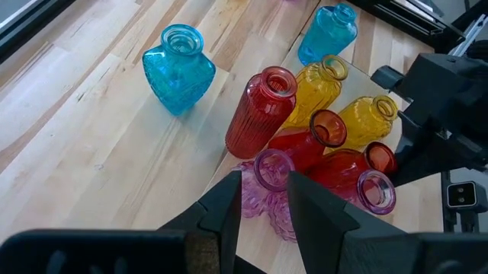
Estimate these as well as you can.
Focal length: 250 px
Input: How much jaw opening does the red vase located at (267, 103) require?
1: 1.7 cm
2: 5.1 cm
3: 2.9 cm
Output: 2
